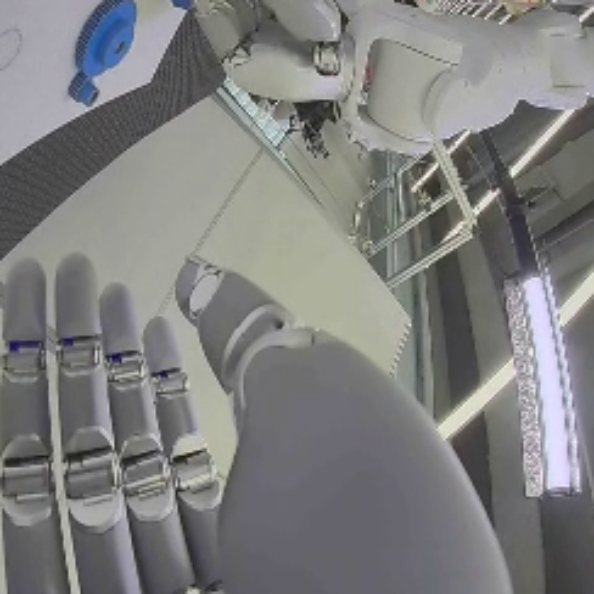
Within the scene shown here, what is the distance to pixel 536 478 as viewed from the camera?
495 mm

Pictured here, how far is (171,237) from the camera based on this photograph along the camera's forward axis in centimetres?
128.9

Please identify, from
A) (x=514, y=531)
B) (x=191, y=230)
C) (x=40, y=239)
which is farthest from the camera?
(x=514, y=531)

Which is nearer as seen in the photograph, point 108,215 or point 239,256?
point 108,215

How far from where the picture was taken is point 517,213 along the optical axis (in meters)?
0.70

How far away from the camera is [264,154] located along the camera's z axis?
1.56m

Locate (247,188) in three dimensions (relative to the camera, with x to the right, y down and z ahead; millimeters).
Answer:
(-221, -405, 1511)

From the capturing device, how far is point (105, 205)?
1.14m

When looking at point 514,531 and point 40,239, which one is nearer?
point 40,239

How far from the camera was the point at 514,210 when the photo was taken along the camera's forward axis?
2.319ft

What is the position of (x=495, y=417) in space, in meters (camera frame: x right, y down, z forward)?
(1.593, 0.675, 2.299)

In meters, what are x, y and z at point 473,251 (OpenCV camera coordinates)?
(1.757, -0.425, 3.118)

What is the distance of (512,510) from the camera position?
1875mm

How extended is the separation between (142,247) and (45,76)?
43.38 inches

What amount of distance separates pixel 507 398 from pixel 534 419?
211.3 centimetres

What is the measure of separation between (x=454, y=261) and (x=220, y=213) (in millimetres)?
2699

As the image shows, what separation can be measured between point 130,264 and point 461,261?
10.168 feet

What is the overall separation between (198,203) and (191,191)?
53 mm

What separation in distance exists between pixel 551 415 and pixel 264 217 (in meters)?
1.29

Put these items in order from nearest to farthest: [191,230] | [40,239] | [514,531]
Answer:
[40,239], [191,230], [514,531]

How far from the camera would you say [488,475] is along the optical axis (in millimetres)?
2156

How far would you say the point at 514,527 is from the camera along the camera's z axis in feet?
5.88

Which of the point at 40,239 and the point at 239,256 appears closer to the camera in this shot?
the point at 40,239
